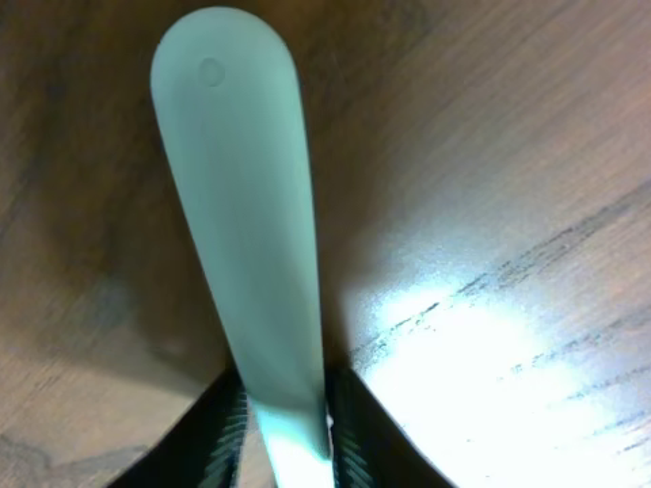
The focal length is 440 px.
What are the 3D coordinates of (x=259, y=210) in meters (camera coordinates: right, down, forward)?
(-0.011, -0.006, 0.075)

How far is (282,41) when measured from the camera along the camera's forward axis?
6.7 cm

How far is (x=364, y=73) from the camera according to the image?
7.0 cm

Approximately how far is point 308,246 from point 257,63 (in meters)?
0.032

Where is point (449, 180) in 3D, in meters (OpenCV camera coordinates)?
(0.021, -0.011, 0.078)

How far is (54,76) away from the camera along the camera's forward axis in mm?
66

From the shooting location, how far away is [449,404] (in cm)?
9.9

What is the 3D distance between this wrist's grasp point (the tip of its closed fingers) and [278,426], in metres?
0.006

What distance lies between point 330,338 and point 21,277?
0.204ft

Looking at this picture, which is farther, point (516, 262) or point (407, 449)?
point (516, 262)

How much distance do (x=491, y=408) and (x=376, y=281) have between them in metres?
0.043

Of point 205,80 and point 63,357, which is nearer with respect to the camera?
point 205,80

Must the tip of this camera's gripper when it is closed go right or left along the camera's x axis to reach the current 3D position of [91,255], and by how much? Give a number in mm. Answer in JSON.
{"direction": "left", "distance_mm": 35}

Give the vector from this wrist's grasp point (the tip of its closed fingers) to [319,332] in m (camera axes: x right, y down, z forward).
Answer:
(0.007, -0.017, -0.006)

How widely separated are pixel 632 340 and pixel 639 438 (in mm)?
29

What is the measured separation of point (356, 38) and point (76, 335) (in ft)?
0.254

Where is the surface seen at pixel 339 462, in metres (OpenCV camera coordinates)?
(0.003, 0.044, 0.088)

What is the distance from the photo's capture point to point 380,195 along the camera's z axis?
0.078 meters

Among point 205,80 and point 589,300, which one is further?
point 589,300

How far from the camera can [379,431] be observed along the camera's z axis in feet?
0.229

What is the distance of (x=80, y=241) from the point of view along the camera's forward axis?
0.078 m

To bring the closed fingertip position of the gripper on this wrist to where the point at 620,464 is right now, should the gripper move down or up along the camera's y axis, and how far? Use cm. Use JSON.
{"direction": "down", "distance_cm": 1.8}

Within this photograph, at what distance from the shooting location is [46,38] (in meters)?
0.064

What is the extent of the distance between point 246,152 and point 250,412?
59mm

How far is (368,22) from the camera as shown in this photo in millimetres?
67
